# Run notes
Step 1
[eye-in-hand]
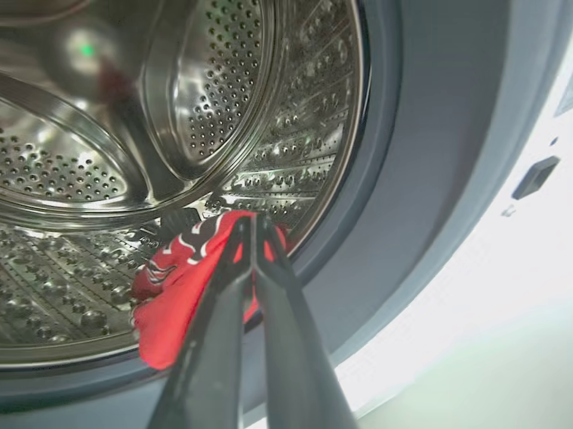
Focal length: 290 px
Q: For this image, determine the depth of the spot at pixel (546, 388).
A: approximately 54.5 cm
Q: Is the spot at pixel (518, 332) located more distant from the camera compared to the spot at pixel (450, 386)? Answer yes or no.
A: yes
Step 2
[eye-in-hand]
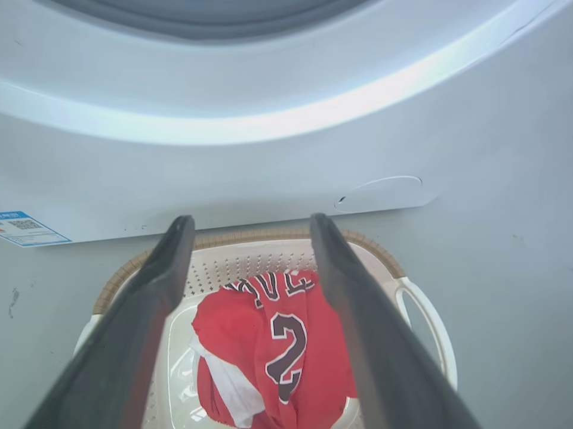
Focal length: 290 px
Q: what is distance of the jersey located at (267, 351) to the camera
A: approximately 28.2 cm
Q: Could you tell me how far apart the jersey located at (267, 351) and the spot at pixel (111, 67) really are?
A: approximately 26.9 cm
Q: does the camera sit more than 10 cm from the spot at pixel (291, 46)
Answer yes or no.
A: yes
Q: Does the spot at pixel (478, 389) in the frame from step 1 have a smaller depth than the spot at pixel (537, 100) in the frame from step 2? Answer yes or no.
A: no
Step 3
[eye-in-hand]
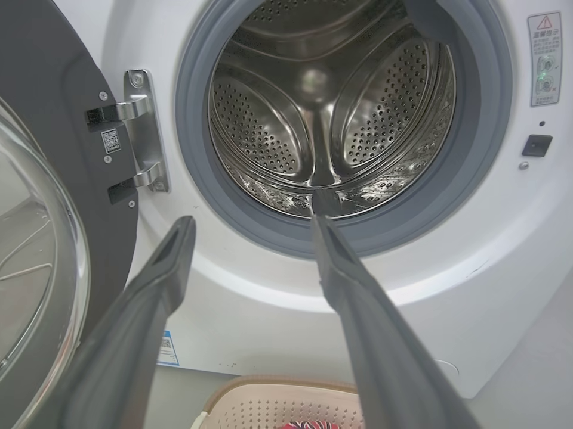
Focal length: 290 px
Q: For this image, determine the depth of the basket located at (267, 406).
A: approximately 44.6 cm
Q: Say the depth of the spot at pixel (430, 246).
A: approximately 38.8 cm
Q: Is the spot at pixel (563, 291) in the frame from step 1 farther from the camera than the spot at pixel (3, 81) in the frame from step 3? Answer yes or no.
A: yes
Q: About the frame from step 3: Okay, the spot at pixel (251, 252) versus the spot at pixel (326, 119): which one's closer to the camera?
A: the spot at pixel (251, 252)
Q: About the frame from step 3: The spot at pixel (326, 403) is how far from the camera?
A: approximately 44.2 cm
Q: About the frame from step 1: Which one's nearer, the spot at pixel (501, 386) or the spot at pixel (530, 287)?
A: the spot at pixel (501, 386)
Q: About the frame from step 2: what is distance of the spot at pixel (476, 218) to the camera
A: approximately 52.7 cm
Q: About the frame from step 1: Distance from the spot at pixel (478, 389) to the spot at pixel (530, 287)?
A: approximately 30.9 cm
